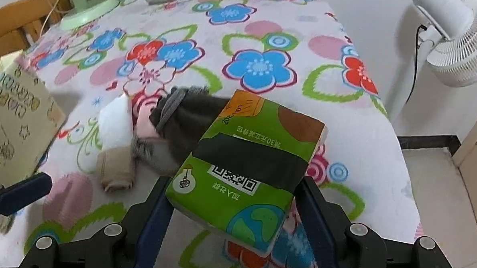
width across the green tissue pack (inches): 1.9
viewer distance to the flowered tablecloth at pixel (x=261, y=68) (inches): 10.4
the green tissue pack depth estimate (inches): 4.3
